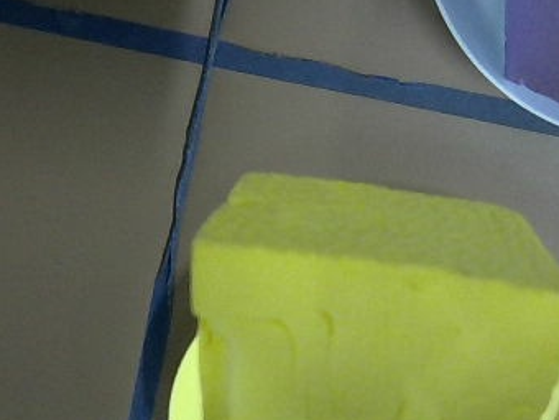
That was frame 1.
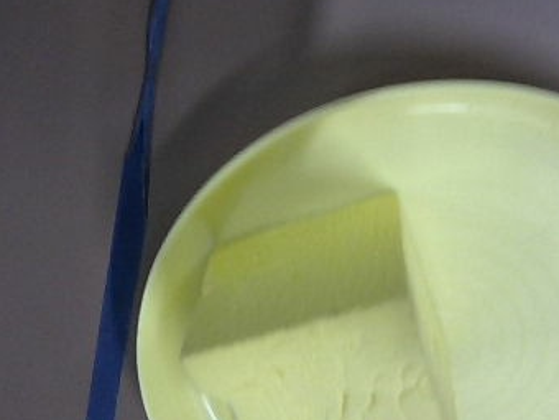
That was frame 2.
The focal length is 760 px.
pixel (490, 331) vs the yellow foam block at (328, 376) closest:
the yellow foam block at (328, 376)
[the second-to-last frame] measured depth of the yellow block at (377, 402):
0.117 meters
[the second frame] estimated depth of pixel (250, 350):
0.191 meters
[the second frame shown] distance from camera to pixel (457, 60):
0.213 meters
